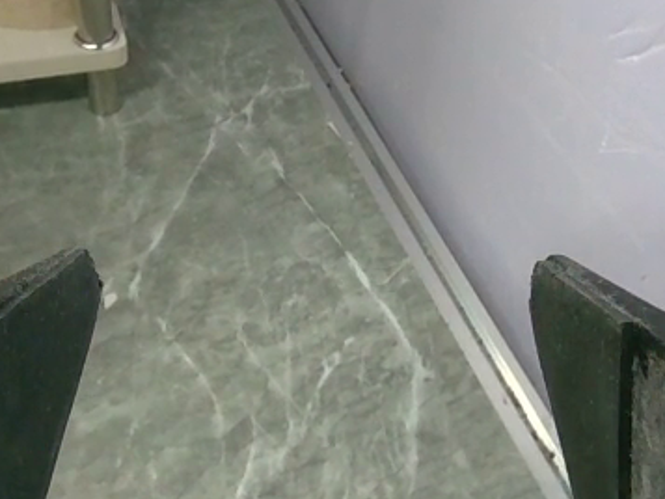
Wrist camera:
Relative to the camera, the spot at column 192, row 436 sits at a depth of 16 inches.
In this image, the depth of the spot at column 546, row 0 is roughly 16 inches.
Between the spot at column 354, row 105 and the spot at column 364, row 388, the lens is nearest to the spot at column 364, row 388.
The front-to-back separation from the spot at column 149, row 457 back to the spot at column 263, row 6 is 11 inches.
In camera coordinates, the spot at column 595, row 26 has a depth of 15 inches.
